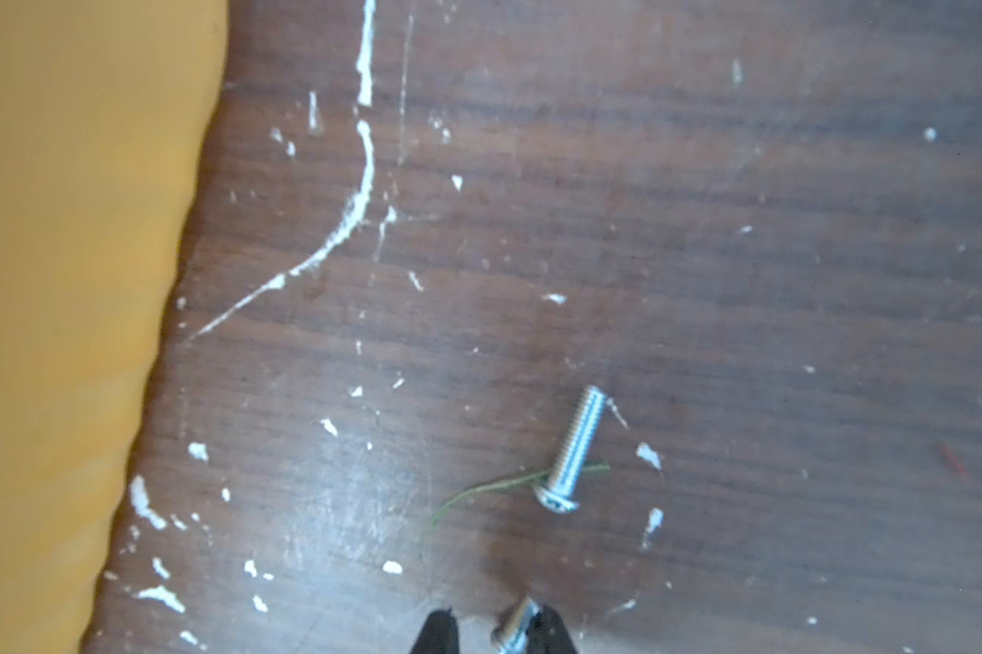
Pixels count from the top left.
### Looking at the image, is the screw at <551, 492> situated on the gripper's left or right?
Right

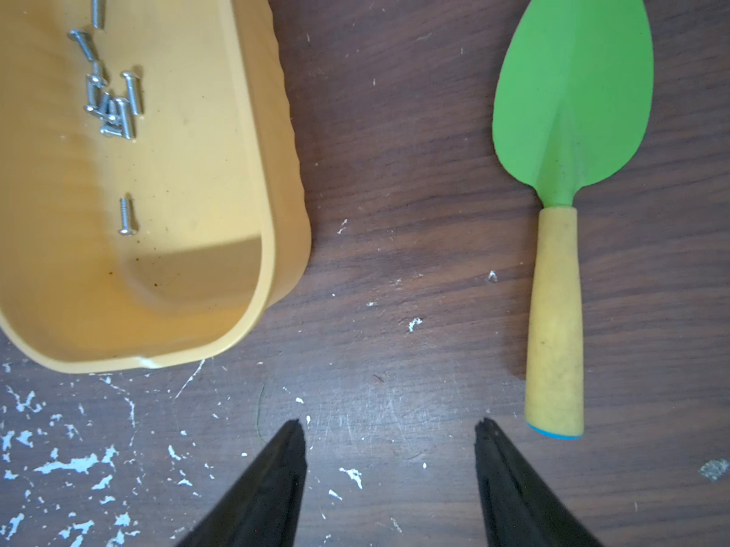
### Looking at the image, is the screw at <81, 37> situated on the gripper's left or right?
Left

